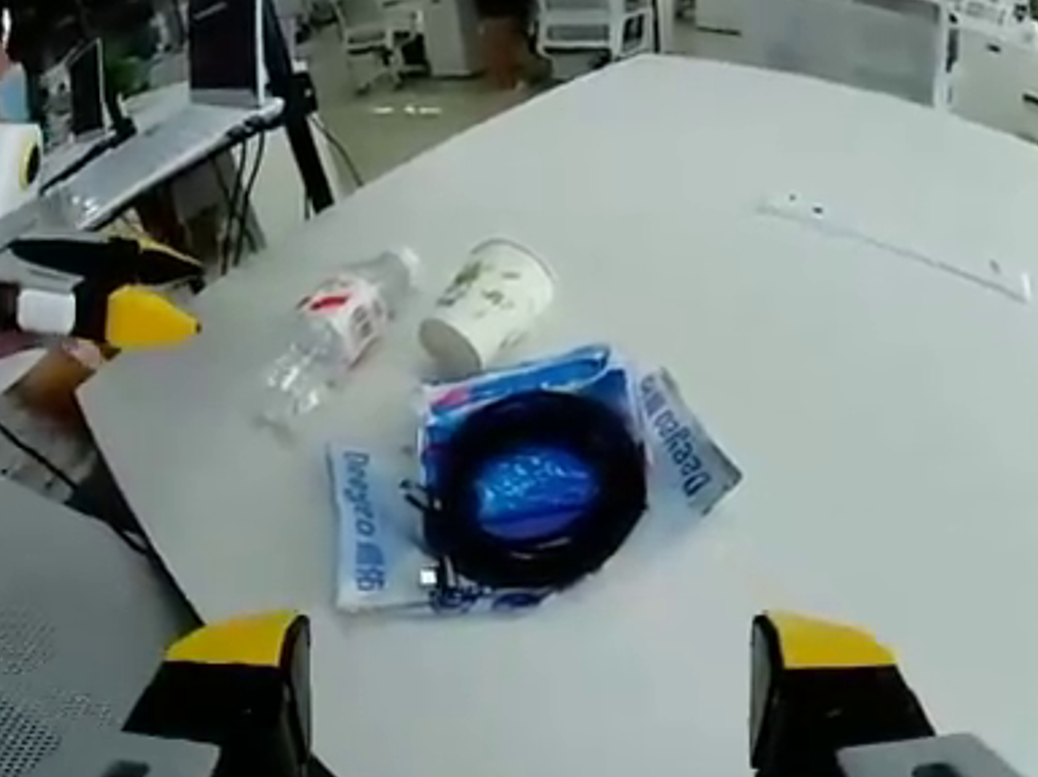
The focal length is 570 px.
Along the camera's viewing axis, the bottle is thirty-nine centimetres out.
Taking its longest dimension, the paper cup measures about ten centimetres.
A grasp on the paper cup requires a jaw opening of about five centimetres.
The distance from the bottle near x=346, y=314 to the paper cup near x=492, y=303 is eleven centimetres.
